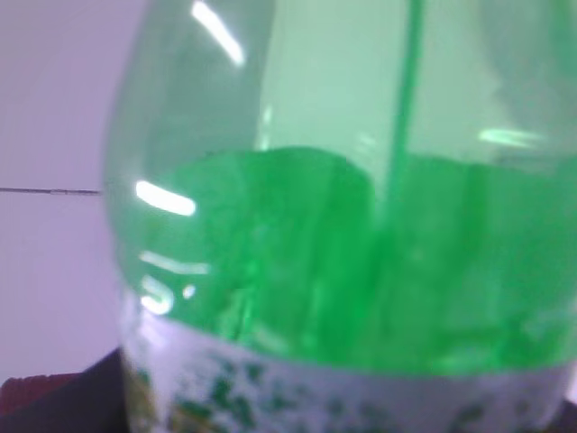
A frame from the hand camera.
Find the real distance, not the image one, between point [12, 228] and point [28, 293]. 5.4 cm
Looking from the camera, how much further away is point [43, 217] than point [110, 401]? 28.6 cm
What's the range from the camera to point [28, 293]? 36.2 cm
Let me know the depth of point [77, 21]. 33.3 cm
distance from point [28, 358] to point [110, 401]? 36.5 cm
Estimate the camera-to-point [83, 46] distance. 33.6 cm
